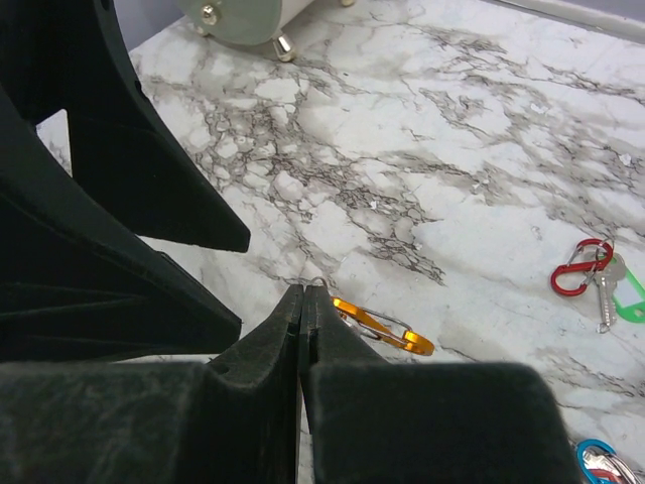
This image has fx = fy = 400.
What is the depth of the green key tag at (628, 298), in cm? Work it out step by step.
Real size: about 3.4 cm
Edge pixels: (628, 271), (628, 321)
Apparent size = 321 - 271 = 50 px
Depth = focal length * real size / apparent size = 400 * 3.4 / 50 = 27.2 cm
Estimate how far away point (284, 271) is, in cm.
32.1
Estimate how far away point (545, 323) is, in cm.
26.2
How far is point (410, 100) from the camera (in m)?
0.399
